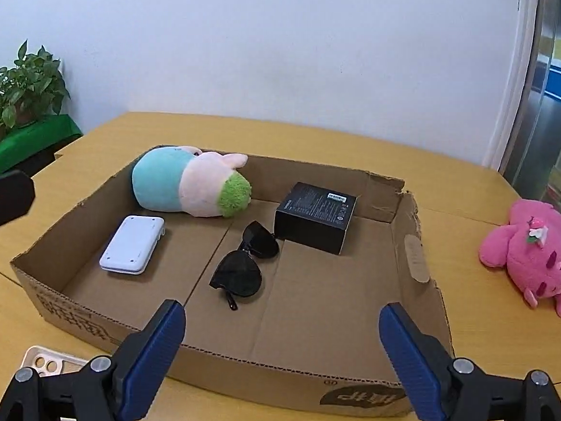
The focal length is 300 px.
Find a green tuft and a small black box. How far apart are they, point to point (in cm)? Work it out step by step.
Green tuft: pixel (235, 194), depth ~ 41.2 cm
Small black box: pixel (312, 215), depth ~ 40.7 cm
Offset across the image ~ 11.2 cm
Depth offset = 41.2 - 40.7 = 0.5 cm
Distance = sqrt(offset across the image**2 + depth offset**2) = sqrt(11.2**2 + 0.5**2) = 11.2 cm
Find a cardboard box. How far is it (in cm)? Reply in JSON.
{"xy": [302, 346], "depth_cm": 29.5}
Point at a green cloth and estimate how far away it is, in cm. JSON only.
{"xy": [37, 141], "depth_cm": 86.0}
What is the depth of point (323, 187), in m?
0.491
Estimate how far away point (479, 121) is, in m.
0.786
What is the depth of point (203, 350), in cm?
19.4
